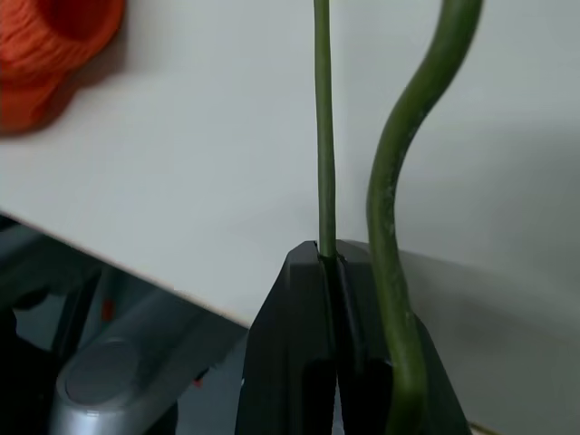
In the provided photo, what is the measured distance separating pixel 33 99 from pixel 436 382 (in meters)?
0.174

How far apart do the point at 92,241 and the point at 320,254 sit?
10.7 cm

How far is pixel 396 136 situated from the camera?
56 mm

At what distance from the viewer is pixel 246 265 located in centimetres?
11.7

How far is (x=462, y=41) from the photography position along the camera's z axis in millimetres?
54

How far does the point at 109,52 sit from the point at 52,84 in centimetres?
2.7

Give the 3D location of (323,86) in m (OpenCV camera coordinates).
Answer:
(0.008, -0.028, 0.078)

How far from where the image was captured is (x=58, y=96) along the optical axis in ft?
0.531

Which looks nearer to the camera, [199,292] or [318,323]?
[318,323]

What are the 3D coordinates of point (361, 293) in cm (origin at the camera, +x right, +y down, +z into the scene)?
(1.4, 1.4, 6.6)

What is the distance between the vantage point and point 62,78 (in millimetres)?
151

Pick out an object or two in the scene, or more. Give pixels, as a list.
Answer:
- thin wire (323, 180)

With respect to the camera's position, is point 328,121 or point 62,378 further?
point 62,378

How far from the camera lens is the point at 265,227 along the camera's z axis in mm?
116

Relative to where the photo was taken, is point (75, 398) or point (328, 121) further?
point (75, 398)

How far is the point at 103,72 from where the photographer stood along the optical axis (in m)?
0.154

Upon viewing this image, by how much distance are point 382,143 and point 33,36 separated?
0.142 m

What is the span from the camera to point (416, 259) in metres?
0.098
